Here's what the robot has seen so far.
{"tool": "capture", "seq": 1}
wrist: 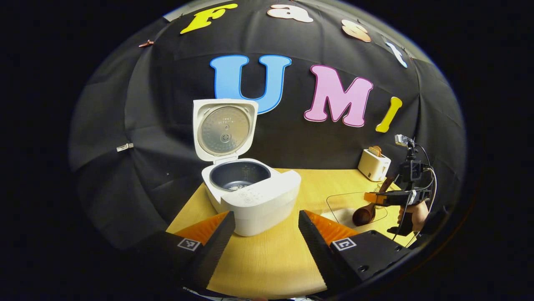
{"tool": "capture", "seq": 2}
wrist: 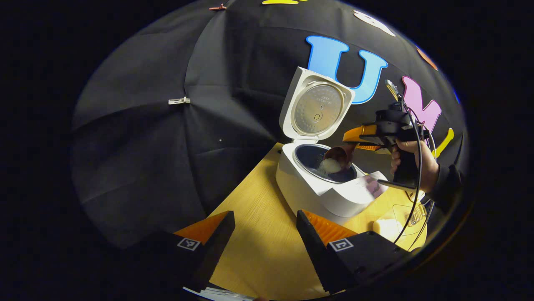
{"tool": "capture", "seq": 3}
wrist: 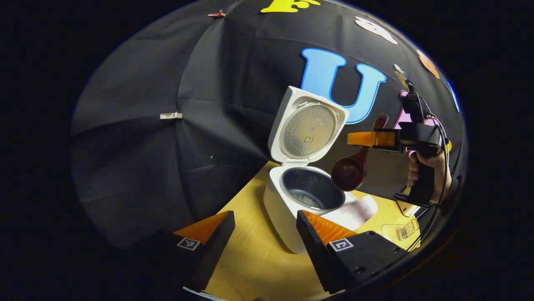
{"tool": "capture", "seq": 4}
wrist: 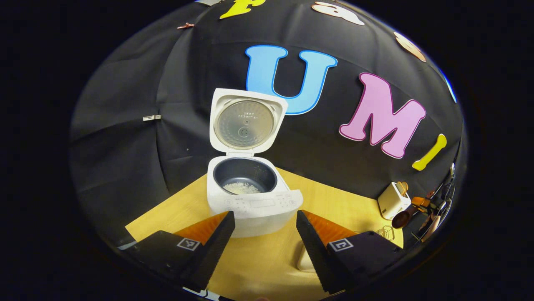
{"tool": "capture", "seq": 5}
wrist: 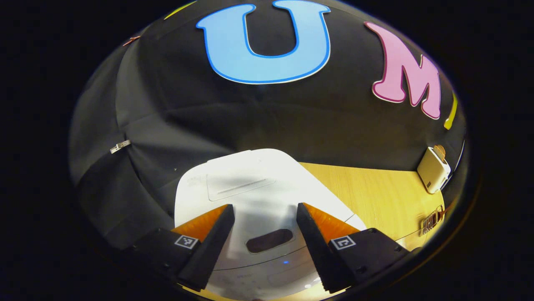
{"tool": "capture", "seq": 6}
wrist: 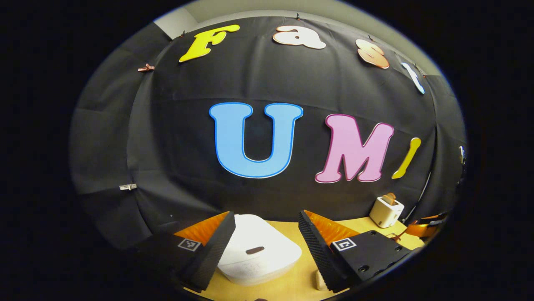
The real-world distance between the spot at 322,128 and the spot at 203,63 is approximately 58.5 cm.
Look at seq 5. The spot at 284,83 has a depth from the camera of 26.2 cm.
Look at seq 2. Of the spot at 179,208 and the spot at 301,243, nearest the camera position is the spot at 301,243.
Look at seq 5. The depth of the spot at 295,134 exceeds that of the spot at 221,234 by 27.5 cm.
